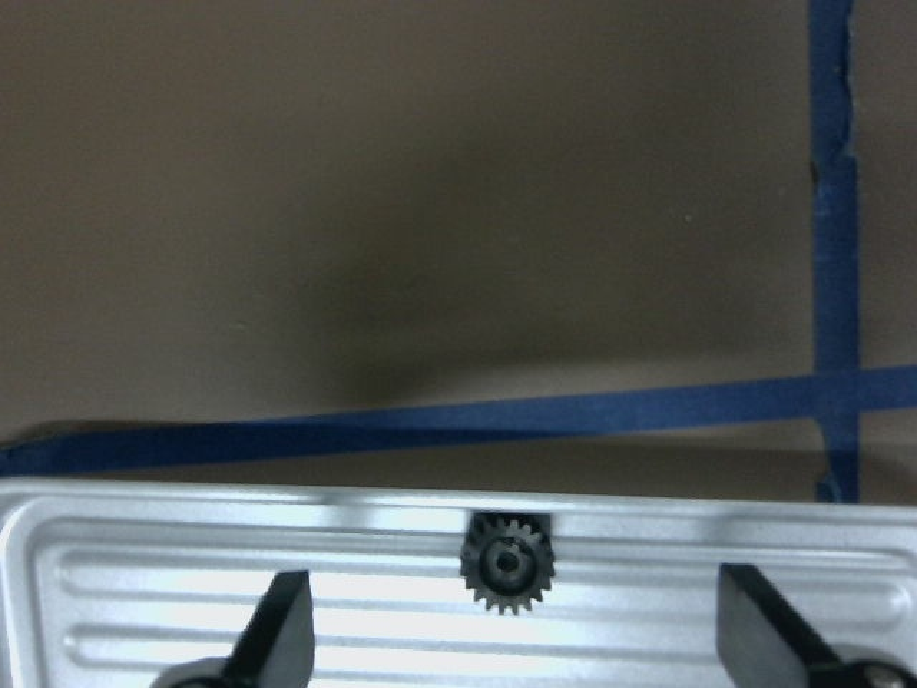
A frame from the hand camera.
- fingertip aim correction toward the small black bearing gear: 0.001m left, 0.010m up
